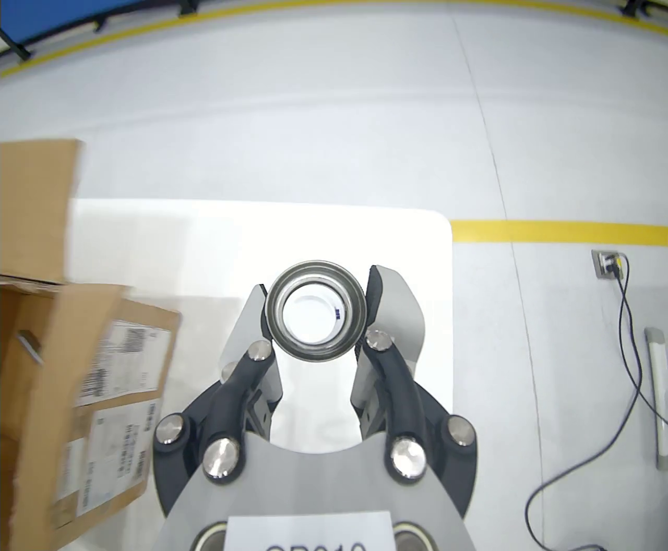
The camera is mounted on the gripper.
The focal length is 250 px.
Comparing point x=550, y=215 and point x=133, y=56, the more distant object is point x=133, y=56.
The estimated depth of point x=176, y=223 from the camera is 1.2 feet.
The direct distance between point x=320, y=11 and point x=144, y=72 works out to 3.5 feet.
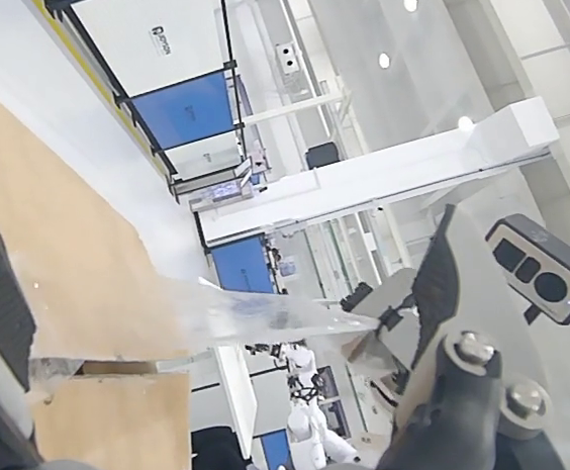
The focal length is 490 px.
Comparing point x=566, y=166 and point x=566, y=276, the more distant object is point x=566, y=166.
The estimated depth of point x=524, y=21 from the camera is 25.5 feet.
The direct distance between point x=566, y=166 and point x=192, y=73 works out to 20.0 feet.
